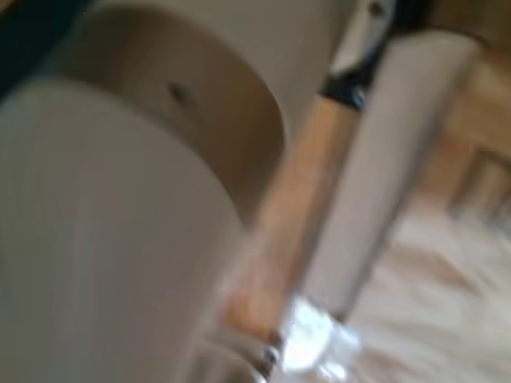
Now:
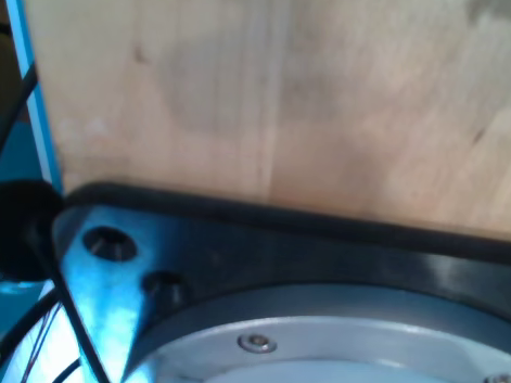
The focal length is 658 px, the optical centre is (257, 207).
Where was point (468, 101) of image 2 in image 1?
out of view
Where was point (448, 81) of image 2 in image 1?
out of view
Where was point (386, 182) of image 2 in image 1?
out of view
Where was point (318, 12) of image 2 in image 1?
out of view
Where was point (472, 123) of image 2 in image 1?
out of view
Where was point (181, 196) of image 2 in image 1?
out of view
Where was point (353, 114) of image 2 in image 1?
out of view
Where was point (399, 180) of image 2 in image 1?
out of view
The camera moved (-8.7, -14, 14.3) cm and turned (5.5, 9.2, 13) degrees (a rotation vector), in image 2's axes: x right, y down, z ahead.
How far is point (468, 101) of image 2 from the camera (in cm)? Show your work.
Same point in image 1: out of view, so can't triangulate
Depth ≈ 10.3 cm
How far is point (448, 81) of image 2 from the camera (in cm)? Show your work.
Same point in image 1: out of view, so can't triangulate
Depth ≈ 10.1 cm
